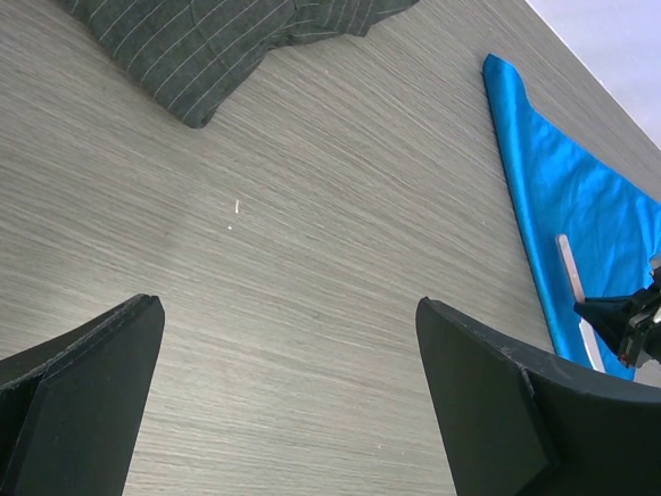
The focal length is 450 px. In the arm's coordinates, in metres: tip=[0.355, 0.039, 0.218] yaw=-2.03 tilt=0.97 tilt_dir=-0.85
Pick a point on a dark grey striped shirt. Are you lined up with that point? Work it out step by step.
Dark grey striped shirt: pixel (239, 34)
Where the gripper would land if lowered straight down: (155, 276)
Error right in the picture ≈ 0.044 m
Error up in the picture ≈ 0.164 m
Picture right, in the arm's axes = (cos(yaw), sin(yaw)) = (cos(-2.03), sin(-2.03)) = (-0.443, -0.896)
Picture up, in the arm's axes = (-sin(yaw), cos(yaw)) = (0.896, -0.443)
Move = error right × picture right + error up × picture up = 0.044 × (-0.443, -0.896) + 0.164 × (0.896, -0.443) = (0.127, -0.112) m
New position = tip + move = (0.355, 0.039) + (0.127, -0.112) = (0.482, -0.073) m
Length of the move = √(0.127² + (-0.112)²) = 0.169 m
Lined up (within 0.02 m)? 0.169 ≥ 0.02, so no
